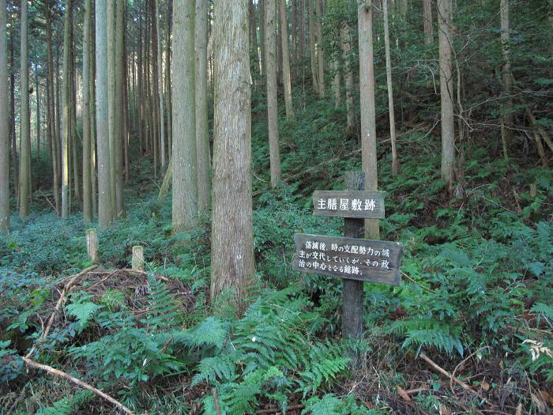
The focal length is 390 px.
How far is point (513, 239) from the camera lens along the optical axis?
7.60 meters

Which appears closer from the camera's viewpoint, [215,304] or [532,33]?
[215,304]

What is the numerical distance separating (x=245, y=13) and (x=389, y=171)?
28.7 feet

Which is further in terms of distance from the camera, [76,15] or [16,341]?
[76,15]

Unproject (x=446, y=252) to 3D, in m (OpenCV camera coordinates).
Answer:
(2.88, 0.76, 6.64)

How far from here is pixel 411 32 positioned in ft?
42.1

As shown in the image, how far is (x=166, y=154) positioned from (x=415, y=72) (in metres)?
19.6

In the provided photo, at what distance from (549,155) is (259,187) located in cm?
872

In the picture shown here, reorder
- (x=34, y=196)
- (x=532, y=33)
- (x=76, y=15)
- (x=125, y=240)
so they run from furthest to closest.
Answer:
(x=34, y=196), (x=76, y=15), (x=532, y=33), (x=125, y=240)

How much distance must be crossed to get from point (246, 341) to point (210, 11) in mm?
28114

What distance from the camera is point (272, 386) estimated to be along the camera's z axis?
136 inches

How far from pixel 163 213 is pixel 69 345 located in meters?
7.69

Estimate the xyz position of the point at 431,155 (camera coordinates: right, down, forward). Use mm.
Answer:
(4871, -1636, 12312)

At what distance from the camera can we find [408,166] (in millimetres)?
12320

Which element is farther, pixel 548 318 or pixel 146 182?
pixel 146 182

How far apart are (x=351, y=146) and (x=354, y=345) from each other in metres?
11.5

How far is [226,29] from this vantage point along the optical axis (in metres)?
4.79

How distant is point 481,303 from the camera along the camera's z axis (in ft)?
11.8

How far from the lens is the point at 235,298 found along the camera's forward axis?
15.6ft

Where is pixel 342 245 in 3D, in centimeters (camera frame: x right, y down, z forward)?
(68, 39, 405)

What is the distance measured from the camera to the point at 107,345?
12.0ft

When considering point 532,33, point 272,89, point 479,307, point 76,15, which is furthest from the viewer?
point 76,15

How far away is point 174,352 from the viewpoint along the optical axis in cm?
394
